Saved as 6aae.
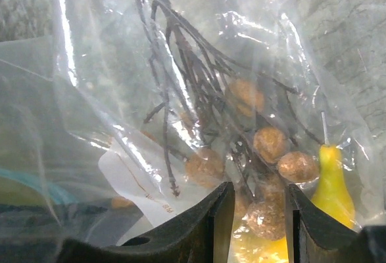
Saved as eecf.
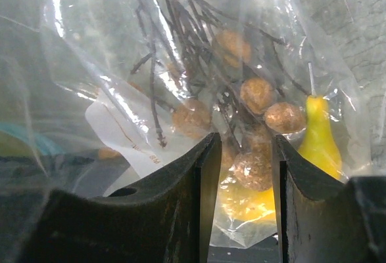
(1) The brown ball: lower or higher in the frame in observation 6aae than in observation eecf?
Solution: lower
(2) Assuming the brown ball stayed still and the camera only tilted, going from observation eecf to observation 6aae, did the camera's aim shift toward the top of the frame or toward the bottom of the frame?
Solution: toward the top of the frame
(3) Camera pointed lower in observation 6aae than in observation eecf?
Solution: no
